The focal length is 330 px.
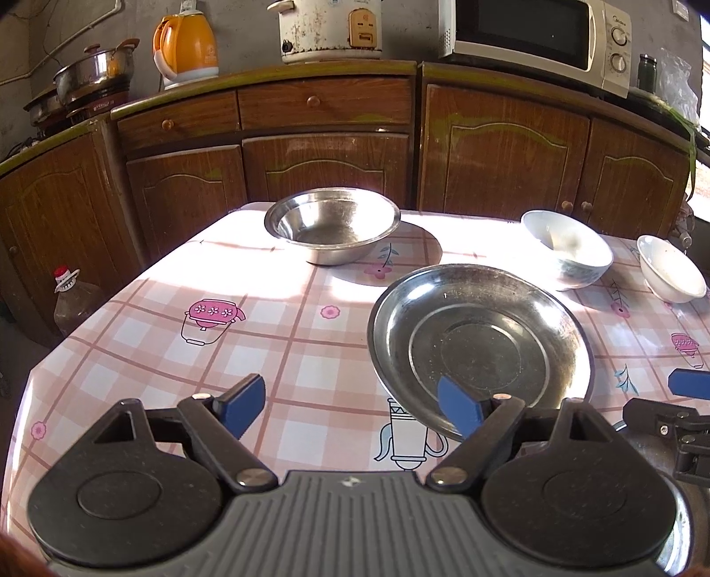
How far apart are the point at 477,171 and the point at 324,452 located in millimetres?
625

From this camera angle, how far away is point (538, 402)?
24.5 centimetres

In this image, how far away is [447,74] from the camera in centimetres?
50.4

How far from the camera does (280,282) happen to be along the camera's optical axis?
0.37m

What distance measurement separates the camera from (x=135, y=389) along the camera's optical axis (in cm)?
24.5

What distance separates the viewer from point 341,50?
0.61 metres

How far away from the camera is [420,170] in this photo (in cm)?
65.3

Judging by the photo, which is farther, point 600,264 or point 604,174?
point 604,174

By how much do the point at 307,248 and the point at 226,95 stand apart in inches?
19.94

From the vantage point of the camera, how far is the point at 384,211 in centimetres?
42.4

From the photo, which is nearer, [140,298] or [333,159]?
[140,298]

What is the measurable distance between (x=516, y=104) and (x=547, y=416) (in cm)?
67.3

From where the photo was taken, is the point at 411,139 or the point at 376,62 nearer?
the point at 376,62

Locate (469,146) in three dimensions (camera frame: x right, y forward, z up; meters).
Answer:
(0.238, 0.596, 0.323)

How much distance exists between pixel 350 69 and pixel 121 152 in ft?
2.10

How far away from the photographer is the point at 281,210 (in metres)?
0.42

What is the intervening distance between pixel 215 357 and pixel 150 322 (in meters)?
0.10

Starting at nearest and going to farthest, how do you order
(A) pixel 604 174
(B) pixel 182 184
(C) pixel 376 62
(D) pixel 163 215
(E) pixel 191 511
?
(E) pixel 191 511, (C) pixel 376 62, (A) pixel 604 174, (B) pixel 182 184, (D) pixel 163 215

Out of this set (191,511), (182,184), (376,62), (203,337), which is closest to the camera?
(191,511)

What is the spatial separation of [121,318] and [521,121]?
754 millimetres

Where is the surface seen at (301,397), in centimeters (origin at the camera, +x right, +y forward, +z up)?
(-4.2, 26.1, -7.7)

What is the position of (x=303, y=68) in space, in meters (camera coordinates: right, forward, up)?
(-0.099, 0.537, 0.471)

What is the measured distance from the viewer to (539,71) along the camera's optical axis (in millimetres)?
518
